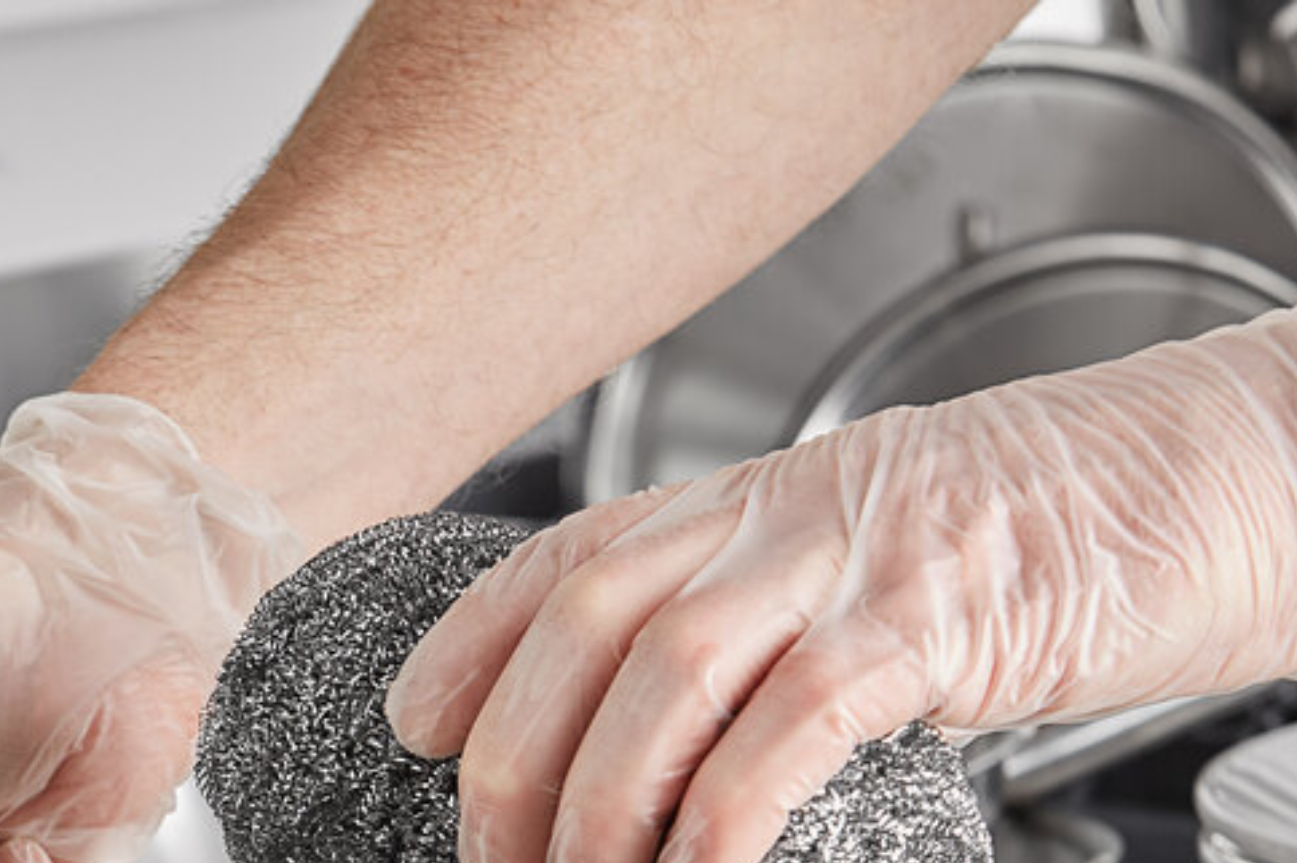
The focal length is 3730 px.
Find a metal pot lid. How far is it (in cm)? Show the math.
Location: (955, 218)
Edge pixels: (596, 411), (1244, 111)
Apparent size = sqrt((1244 - 596)^2 + (411 - 111)^2) = 714 px
Real size ≈ 26.6 cm
Depth = focal length * real size / apparent size = 3730 * 26.6 / 714 = 139.0 cm
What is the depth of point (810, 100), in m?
0.968
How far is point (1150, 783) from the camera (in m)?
1.434
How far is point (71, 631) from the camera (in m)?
0.841
